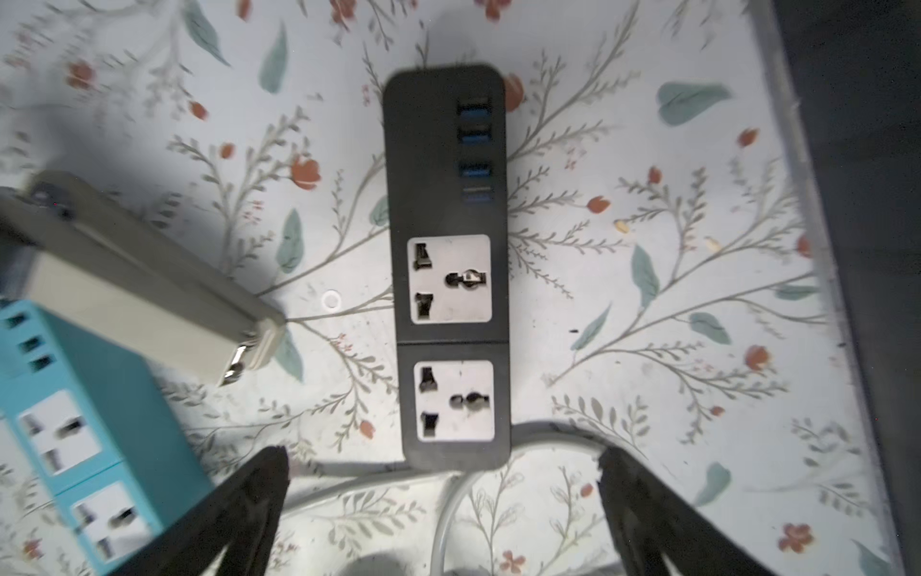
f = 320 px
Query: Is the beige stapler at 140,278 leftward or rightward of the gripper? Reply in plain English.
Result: It's left for the beige stapler at 140,278.
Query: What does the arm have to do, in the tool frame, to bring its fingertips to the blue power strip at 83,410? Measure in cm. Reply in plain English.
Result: The gripper should go 17.6 cm left, 3.3 cm down and 4.9 cm forward.
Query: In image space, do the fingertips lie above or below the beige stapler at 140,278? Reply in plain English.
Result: The fingertips appear below the beige stapler at 140,278 in the photo.
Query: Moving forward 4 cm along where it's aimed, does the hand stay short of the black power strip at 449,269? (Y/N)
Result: Y
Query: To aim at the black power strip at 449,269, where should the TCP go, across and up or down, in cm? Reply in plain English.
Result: Shift 0.0 cm right and 3.3 cm up.
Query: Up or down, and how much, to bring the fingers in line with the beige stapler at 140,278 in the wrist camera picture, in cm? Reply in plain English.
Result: 2.6 cm up relative to the gripper axis.
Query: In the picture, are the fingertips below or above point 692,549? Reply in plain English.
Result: In the picture, the fingertips are above point 692,549.
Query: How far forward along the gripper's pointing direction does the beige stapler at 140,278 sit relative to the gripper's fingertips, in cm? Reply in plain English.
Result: 6.3 cm from the fingertips.
